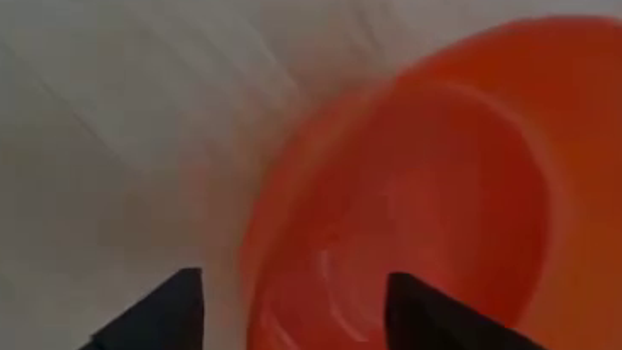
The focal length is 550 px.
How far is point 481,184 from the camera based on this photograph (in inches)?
6.21

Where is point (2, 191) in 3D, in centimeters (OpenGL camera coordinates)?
(-6.9, -0.3, -11.7)

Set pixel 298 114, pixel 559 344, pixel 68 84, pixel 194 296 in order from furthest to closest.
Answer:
pixel 559 344 → pixel 298 114 → pixel 68 84 → pixel 194 296

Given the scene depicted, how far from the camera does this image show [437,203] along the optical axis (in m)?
0.154

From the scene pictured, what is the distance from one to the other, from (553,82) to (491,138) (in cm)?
2.0

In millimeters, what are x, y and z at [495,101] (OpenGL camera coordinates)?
(48, 19, -153)

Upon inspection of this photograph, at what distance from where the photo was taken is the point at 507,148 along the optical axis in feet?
0.518

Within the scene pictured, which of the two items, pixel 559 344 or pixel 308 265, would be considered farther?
pixel 559 344

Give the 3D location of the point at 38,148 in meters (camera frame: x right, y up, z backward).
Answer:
(-0.061, 0.006, -0.118)

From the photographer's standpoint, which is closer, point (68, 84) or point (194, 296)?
point (194, 296)

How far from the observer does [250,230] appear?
14.0 cm

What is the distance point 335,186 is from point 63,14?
2.99 inches

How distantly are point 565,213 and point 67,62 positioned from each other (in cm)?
13.9

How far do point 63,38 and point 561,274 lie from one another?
0.489 ft

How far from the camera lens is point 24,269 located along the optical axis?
121 mm

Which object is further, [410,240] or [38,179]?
[410,240]

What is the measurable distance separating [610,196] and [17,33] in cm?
15.5

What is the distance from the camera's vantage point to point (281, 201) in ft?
0.455

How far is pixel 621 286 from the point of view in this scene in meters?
0.164

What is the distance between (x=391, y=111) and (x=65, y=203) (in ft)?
0.273

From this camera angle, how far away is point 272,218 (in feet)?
0.456

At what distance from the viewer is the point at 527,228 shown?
0.166 metres

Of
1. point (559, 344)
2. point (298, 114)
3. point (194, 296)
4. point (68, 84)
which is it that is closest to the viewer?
point (194, 296)
